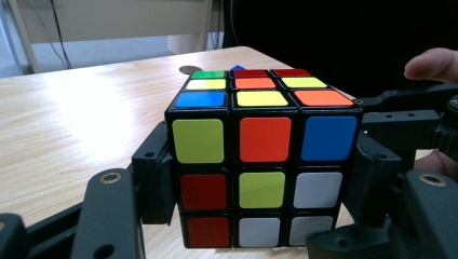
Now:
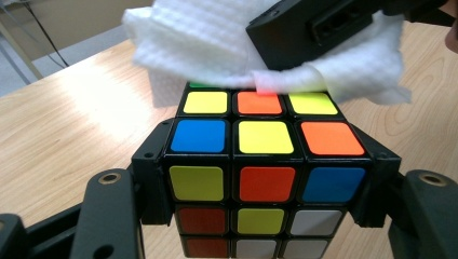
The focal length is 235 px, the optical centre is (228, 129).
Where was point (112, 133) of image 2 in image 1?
[125, 142]
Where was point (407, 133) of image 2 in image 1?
hidden
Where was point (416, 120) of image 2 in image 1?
hidden
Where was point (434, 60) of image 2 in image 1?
hidden
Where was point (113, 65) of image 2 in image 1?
[134, 78]
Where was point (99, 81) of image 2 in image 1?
[118, 89]
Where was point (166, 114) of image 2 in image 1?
hidden
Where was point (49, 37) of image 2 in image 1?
[58, 27]
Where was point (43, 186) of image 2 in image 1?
[48, 176]
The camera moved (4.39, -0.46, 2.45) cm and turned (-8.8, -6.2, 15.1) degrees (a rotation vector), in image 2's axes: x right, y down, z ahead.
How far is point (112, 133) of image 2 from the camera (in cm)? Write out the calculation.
Same point in image 1: (125, 142)
Lens distortion: small
Without the rotation = (125, 142) rotated by (8.8, 6.2, -15.1) degrees = (156, 128)
Shift in x = 156 - 112 = 44 px
Pixels from centre = 156 - 228 = -72 px
Depth = (focal length · move right - pixels from centre · move ahead) / shift = (235 · 4.39 - (-72) · 2.45) / 44 = (1031.65 - (-176.4)) / 44 = 1208.05 / 44 = 27.5 cm
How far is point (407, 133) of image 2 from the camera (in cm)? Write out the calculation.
Same point in image 1: hidden, so can't triangulate
Estimated depth ≈ 22.3 cm
